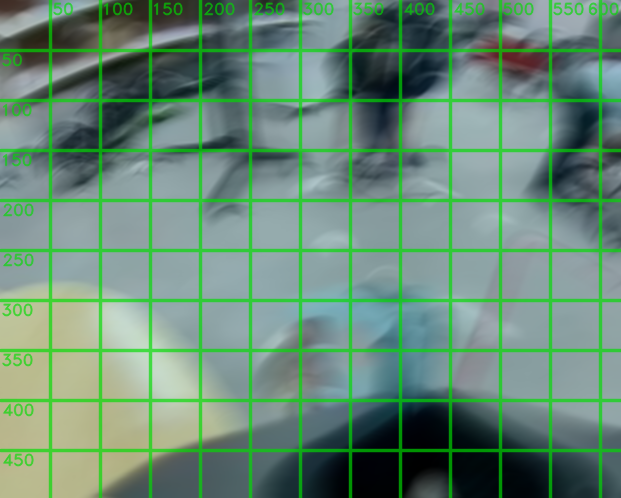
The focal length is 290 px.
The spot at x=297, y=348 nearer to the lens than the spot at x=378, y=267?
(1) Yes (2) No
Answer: (1) Yes
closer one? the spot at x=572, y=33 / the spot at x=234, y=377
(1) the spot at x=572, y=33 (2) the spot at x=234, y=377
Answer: (2) the spot at x=234, y=377
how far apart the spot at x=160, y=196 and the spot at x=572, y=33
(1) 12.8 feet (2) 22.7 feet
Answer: (2) 22.7 feet
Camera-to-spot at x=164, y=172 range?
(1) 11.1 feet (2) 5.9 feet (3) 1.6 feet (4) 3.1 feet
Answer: (2) 5.9 feet
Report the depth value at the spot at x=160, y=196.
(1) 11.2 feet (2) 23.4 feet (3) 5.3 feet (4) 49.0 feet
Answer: (3) 5.3 feet
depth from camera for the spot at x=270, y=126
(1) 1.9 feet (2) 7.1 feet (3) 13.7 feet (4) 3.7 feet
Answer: (2) 7.1 feet
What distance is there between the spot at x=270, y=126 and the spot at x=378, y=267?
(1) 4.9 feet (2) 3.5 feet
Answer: (1) 4.9 feet
